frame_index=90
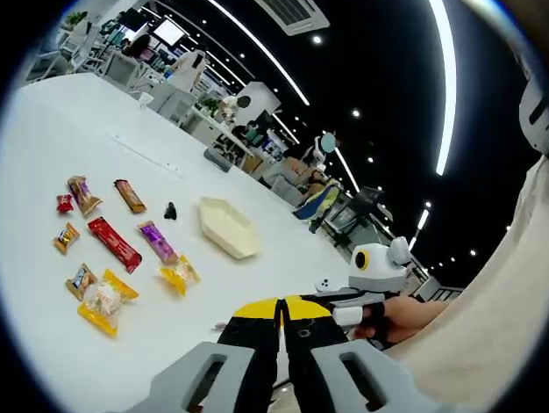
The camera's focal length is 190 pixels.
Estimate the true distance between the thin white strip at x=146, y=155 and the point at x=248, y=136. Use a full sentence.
Going straight from the thin white strip at x=146, y=155 to the point at x=248, y=136 covers 368.5 cm.
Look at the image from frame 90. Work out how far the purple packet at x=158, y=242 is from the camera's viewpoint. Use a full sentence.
The camera sees the purple packet at x=158, y=242 at a depth of 25.2 cm.
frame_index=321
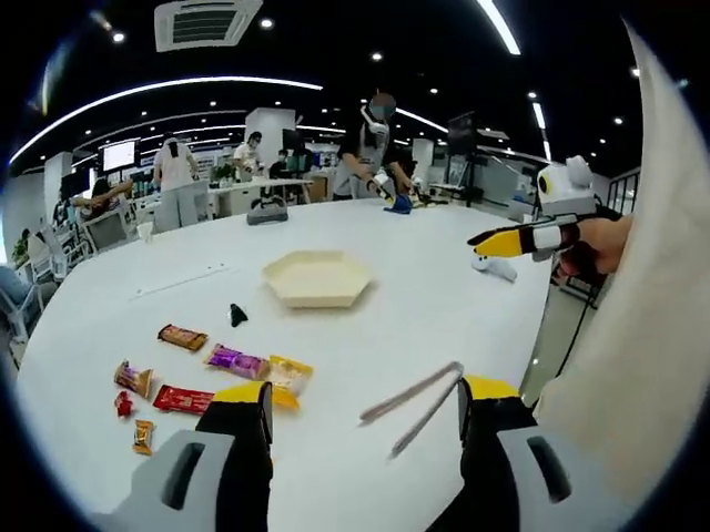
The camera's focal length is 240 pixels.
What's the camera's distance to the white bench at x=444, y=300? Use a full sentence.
In camera coordinates, the white bench at x=444, y=300 has a depth of 41.5 cm.
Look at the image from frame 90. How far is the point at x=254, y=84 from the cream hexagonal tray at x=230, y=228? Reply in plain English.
Straight-line distance, the point at x=254, y=84 to the cream hexagonal tray at x=230, y=228: 596.2 cm.
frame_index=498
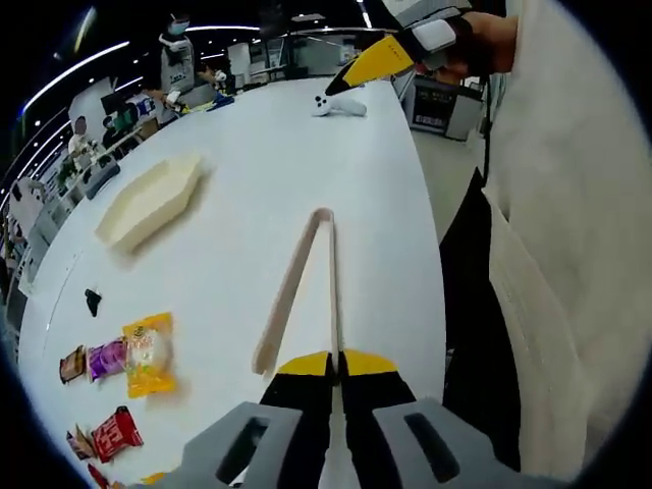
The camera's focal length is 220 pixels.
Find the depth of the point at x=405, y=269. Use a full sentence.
By my estimate, the point at x=405, y=269 is 16.2 cm from the camera.
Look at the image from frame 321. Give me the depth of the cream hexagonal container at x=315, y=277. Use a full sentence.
The depth of the cream hexagonal container at x=315, y=277 is 46.1 cm.
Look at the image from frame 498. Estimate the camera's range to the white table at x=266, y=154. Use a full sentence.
In camera coordinates, the white table at x=266, y=154 has a depth of 30.3 cm.
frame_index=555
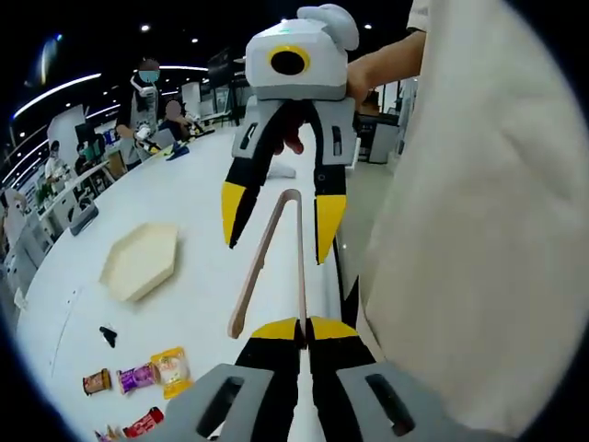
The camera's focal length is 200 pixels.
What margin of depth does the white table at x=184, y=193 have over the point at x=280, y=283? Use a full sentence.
The range offset of the white table at x=184, y=193 beyond the point at x=280, y=283 is 23.6 cm.
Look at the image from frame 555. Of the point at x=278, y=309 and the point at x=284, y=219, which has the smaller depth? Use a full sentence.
Of the point at x=278, y=309 and the point at x=284, y=219, the lower depth value goes to the point at x=278, y=309.
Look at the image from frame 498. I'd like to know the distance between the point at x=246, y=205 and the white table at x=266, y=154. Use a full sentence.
The white table at x=266, y=154 lies at a distance from the point at x=246, y=205 of about 12.9 cm.
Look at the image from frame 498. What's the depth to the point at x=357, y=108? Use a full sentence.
Looking through the camera, the point at x=357, y=108 is about 41.4 cm away.
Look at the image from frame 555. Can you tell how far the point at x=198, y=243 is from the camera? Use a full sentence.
The camera is separated from the point at x=198, y=243 by 34.9 cm.
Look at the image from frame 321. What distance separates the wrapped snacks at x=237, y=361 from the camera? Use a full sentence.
The distance from the camera to the wrapped snacks at x=237, y=361 is 23.4 cm.
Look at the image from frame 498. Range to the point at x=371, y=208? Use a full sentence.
Looking through the camera, the point at x=371, y=208 is about 21.0 cm away.
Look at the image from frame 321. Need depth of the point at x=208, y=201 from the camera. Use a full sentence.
From the lens, the point at x=208, y=201 is about 216.8 cm away.
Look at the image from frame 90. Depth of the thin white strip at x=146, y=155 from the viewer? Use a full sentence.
By my estimate, the thin white strip at x=146, y=155 is 43.3 cm from the camera.
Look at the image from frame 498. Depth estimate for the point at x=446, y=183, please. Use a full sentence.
The scene depth at the point at x=446, y=183 is 163.7 cm.
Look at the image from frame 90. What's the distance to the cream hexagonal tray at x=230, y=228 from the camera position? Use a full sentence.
The cream hexagonal tray at x=230, y=228 is at a depth of 51.0 cm.
